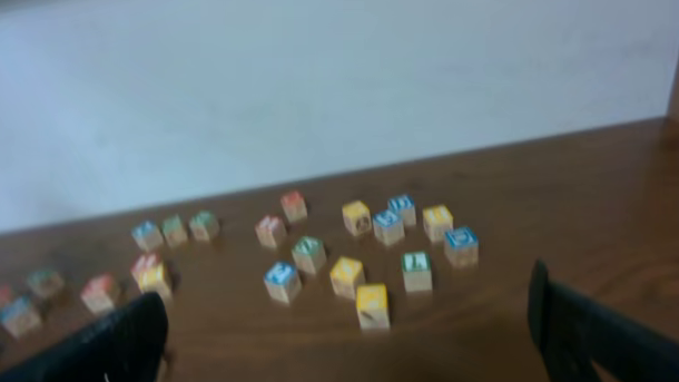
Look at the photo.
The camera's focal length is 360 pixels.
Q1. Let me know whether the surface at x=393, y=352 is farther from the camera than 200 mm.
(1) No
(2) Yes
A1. (2) Yes

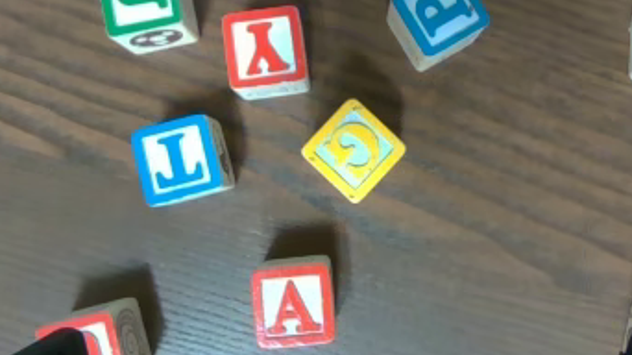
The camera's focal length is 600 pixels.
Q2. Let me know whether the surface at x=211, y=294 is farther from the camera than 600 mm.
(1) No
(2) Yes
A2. (1) No

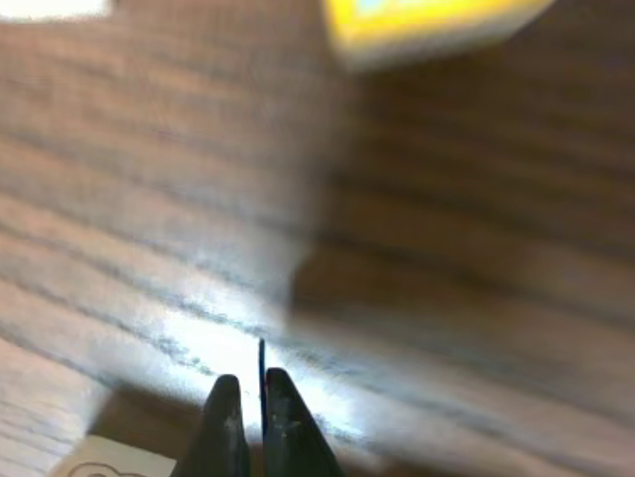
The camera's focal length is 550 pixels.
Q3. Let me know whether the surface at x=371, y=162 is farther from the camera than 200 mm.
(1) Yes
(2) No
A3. (2) No

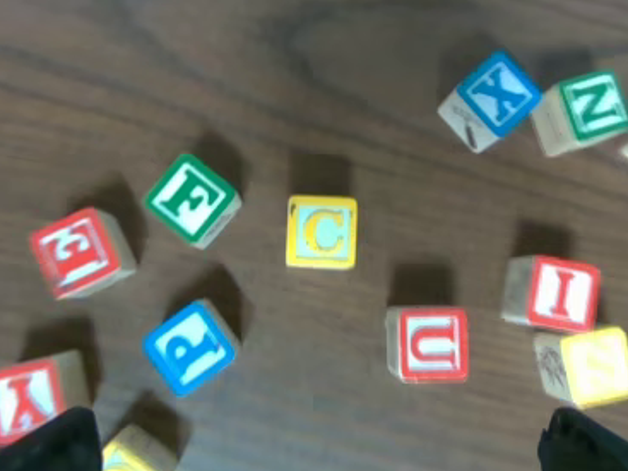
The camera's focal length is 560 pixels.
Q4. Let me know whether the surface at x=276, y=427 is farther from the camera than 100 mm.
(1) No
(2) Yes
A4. (2) Yes

